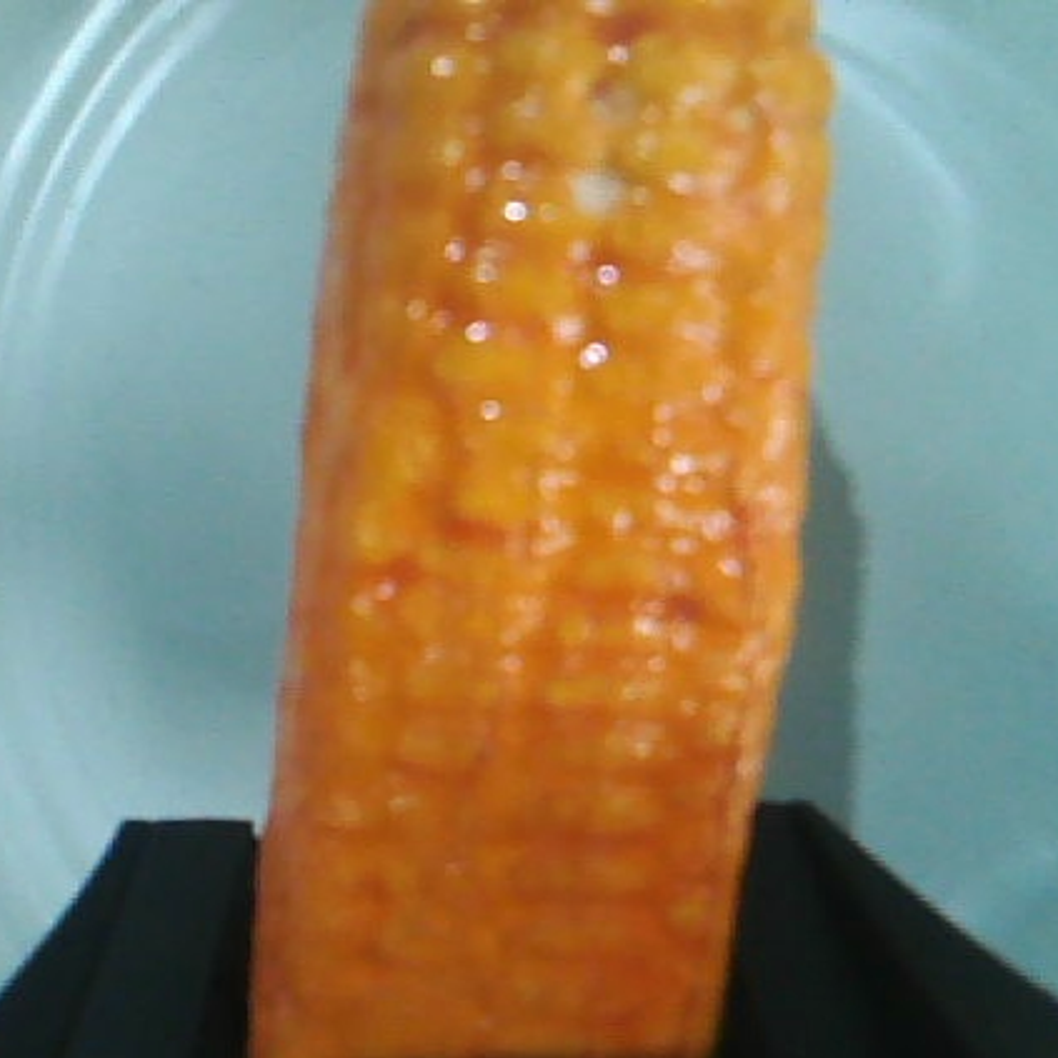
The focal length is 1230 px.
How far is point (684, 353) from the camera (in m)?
0.082
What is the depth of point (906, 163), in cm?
14.0
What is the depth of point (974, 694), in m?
0.142
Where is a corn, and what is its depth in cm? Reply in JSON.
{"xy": [554, 488], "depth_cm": 8.2}
